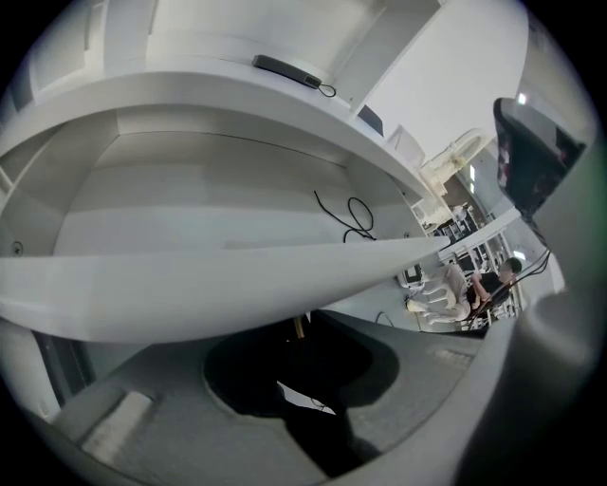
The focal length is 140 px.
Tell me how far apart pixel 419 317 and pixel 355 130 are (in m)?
1.973

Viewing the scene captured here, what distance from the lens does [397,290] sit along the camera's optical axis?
1.222m

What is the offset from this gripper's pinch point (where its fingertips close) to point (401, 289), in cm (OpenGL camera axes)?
(104.3, -45.2, -114.9)

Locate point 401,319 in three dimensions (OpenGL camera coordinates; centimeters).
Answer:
(95.9, -74.0, -108.8)

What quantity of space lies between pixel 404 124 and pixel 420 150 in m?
0.329

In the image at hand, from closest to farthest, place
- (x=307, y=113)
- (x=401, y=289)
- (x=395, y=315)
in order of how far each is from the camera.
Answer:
(x=307, y=113) < (x=395, y=315) < (x=401, y=289)

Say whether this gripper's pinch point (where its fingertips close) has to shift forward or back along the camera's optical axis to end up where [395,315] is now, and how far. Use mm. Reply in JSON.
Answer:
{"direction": "forward", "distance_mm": 960}

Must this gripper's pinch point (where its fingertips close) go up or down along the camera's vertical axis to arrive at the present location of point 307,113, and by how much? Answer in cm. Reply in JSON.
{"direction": "up", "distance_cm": 12.5}

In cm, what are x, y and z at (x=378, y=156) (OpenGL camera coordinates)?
(6.6, 7.1, -10.1)

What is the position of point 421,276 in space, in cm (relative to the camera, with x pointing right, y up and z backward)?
(112.8, -33.0, -107.7)

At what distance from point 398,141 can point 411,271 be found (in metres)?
1.123

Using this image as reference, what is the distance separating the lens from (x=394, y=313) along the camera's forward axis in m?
1.073

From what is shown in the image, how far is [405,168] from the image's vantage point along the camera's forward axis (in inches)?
4.76

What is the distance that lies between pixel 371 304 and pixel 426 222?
873mm

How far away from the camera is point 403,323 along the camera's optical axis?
1.076 meters

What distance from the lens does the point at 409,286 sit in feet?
3.728

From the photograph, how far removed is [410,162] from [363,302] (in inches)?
43.84

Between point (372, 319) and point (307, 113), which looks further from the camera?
point (372, 319)

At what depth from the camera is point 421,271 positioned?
3.652ft

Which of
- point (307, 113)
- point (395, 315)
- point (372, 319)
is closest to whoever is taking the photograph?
point (307, 113)

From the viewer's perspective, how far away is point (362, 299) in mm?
991

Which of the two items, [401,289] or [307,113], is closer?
[307,113]

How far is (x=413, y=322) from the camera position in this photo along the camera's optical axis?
1146mm

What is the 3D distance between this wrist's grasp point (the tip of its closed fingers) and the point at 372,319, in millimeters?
1135

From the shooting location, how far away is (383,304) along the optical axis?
1067 millimetres

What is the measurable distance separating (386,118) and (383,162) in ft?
2.866
